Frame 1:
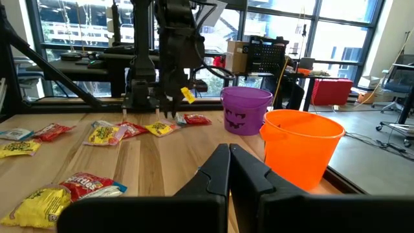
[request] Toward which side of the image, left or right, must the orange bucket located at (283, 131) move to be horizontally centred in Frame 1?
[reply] left
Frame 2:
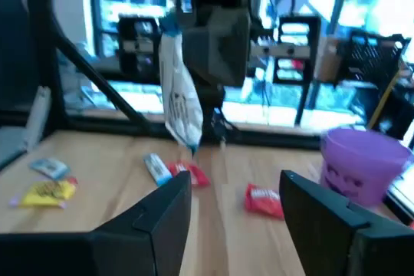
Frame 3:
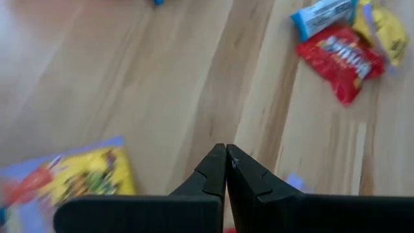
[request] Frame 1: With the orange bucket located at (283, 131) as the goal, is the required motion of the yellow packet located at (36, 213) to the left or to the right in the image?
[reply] right
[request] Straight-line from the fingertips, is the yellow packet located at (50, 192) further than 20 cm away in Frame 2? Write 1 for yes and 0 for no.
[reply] 1
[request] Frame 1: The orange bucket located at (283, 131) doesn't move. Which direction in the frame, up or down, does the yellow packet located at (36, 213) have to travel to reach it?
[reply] up
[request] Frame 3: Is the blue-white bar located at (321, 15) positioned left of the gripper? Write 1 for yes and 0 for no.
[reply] 0
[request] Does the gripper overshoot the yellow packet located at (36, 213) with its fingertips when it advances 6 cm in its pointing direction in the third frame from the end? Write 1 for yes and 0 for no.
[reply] 0
